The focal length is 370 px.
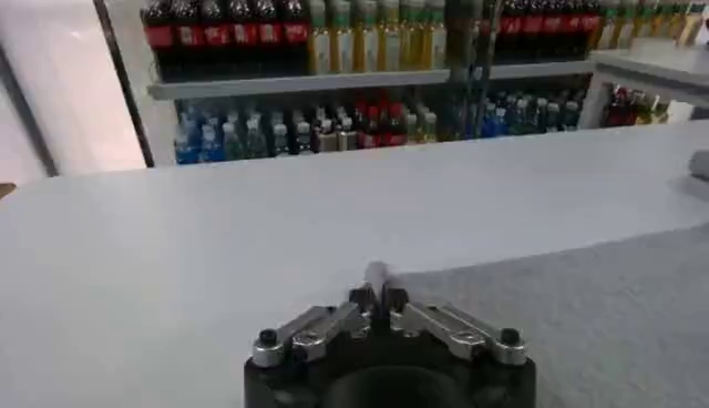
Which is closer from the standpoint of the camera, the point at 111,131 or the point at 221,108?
the point at 221,108

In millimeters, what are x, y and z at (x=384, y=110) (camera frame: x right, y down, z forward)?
(96, -321, 1194)

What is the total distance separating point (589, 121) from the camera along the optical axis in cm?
117.0

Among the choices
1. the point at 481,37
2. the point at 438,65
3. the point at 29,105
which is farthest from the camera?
the point at 29,105

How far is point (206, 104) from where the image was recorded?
1.113m

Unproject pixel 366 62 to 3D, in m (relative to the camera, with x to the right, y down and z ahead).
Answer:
(0.031, -0.437, 1.092)

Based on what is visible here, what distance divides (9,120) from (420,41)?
1704mm

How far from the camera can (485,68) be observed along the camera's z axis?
3.465ft

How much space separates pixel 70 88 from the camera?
1501 millimetres

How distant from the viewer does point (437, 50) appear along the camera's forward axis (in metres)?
1.128

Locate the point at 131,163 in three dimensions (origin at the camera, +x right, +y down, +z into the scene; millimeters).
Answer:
(-1060, -214, 1716)

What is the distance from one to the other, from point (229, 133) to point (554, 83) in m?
1.141

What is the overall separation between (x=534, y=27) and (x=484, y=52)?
27.7 centimetres

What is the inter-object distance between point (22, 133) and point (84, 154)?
228 mm

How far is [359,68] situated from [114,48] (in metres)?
0.639

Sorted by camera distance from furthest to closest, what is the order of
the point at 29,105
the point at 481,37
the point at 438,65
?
the point at 29,105 → the point at 438,65 → the point at 481,37

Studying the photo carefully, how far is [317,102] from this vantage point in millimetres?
1187

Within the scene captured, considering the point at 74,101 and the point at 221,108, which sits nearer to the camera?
the point at 221,108

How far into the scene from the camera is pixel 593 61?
3.693ft

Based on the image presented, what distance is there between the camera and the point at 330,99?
119.5cm

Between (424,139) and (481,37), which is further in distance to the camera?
(424,139)

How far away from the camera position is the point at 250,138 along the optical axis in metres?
1.138

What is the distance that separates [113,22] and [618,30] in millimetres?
1426
